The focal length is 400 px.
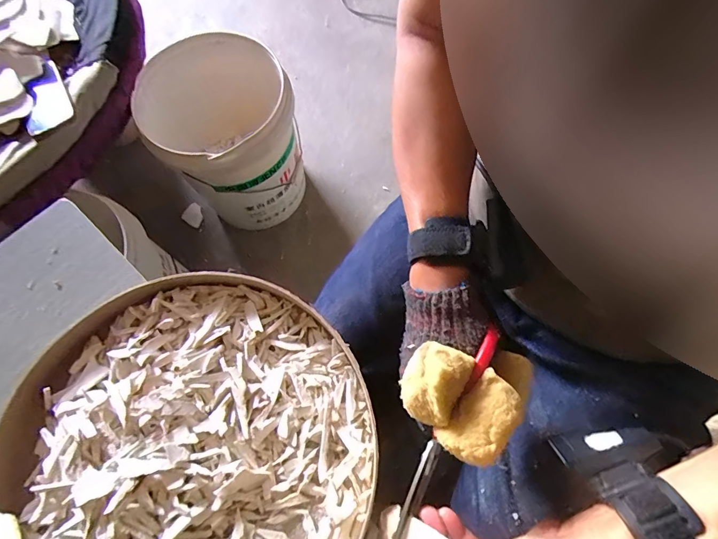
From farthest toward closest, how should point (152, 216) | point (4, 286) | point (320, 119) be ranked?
1. point (320, 119)
2. point (152, 216)
3. point (4, 286)

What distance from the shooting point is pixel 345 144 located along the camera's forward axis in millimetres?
1043

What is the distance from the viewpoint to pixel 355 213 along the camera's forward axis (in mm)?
1005

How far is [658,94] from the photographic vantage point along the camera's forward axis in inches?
6.62

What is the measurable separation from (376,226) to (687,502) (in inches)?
13.23

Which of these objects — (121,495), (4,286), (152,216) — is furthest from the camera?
(152,216)

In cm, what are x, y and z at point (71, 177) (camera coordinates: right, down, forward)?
(-51.1, -16.3, 70.4)

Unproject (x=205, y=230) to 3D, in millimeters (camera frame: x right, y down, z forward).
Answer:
(-387, -98, 1002)

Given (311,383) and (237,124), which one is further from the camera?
(237,124)

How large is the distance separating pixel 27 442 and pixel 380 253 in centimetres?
35.9

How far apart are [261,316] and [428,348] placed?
0.582ft

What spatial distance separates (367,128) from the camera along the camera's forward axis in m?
1.05

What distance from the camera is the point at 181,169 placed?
0.72m

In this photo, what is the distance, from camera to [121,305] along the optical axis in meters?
0.37

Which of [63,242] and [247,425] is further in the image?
[63,242]

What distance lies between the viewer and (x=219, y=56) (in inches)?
30.60

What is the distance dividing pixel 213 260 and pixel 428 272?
2.647 feet

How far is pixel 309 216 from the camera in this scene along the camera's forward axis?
99.4cm

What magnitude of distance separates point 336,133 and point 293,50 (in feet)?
0.98

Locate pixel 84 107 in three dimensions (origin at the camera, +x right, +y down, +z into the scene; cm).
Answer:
(-45.5, -26.9, 65.8)

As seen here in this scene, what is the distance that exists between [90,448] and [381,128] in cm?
93.6

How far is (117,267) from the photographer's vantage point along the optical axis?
0.42 m

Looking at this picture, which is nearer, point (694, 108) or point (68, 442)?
point (694, 108)
